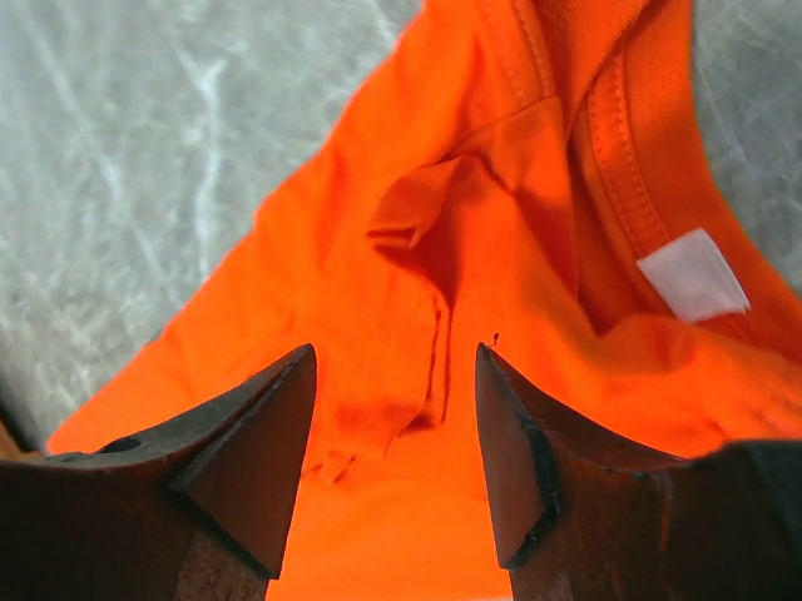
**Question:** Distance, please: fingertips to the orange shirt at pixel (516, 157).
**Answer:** The gap is 0.08 metres.

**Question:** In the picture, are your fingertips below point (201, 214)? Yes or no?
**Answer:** Yes.

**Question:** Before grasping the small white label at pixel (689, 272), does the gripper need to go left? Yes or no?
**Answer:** no

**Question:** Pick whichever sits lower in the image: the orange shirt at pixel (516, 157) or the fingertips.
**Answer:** In the image, the fingertips appear lower than the orange shirt at pixel (516, 157).

